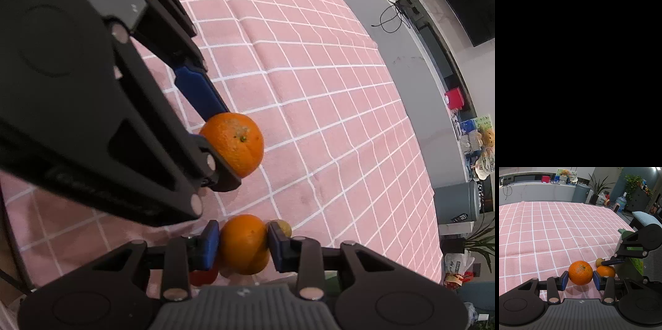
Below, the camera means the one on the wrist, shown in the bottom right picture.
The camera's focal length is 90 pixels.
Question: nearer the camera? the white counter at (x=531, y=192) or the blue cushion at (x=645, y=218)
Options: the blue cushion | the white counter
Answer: the blue cushion

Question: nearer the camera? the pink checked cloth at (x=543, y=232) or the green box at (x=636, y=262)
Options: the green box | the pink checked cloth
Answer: the green box

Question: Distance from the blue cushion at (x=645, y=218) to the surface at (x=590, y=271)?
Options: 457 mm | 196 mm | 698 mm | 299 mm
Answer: 698 mm

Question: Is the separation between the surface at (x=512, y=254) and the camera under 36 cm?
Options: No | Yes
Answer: Yes

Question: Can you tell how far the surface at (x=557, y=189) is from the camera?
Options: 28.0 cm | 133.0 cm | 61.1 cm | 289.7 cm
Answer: 133.0 cm

